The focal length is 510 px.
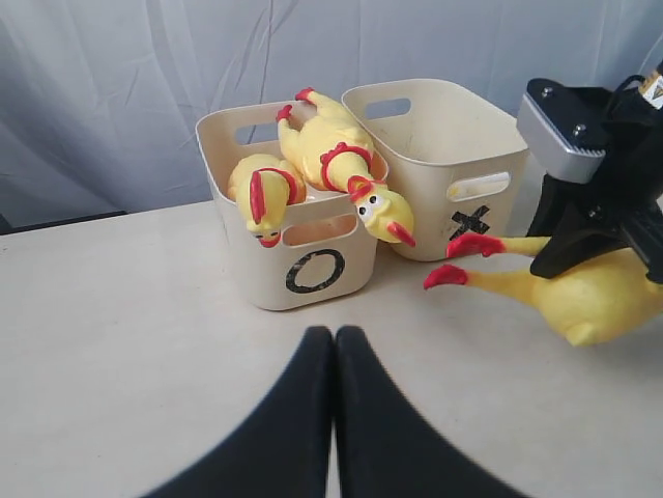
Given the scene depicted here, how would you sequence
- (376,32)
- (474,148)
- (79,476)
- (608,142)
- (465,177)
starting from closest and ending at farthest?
1. (608,142)
2. (79,476)
3. (465,177)
4. (474,148)
5. (376,32)

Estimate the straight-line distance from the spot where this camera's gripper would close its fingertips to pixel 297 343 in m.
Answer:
0.42

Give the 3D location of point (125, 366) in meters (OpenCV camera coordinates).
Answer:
(-0.200, 0.138, 0.502)

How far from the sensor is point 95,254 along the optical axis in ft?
2.12

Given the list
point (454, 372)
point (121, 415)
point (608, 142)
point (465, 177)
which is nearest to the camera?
point (608, 142)

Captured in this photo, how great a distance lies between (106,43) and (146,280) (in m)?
0.36

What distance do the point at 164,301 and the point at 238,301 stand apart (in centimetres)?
8.4

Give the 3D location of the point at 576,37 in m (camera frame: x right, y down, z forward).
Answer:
(0.439, -0.334, 0.919)

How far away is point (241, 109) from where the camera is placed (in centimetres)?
65.7

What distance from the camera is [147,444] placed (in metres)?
0.44

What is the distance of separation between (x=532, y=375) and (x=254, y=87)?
588 millimetres

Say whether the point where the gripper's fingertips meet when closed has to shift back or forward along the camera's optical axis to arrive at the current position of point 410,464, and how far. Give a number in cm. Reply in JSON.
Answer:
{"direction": "back", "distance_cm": 5.4}

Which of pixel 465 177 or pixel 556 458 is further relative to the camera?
pixel 465 177

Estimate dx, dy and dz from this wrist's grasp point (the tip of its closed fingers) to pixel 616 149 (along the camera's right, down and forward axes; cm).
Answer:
(16.5, -7.6, 18.1)

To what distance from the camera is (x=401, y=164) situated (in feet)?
1.81

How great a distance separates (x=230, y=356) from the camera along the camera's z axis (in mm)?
513

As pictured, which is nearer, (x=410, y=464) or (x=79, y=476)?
(x=410, y=464)

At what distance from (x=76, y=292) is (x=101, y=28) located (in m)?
0.38

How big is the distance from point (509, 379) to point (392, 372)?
0.11 meters

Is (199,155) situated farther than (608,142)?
Yes

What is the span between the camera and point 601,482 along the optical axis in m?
0.41

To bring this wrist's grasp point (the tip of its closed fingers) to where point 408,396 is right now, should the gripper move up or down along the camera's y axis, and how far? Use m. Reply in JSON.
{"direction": "down", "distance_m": 0.127}

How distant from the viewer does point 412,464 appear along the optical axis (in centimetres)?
6.6

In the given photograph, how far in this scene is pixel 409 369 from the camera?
49.8 cm

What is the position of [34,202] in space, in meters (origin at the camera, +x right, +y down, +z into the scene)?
(-0.555, -0.042, 0.967)

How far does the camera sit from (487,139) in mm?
670

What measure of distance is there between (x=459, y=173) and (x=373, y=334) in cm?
19.3
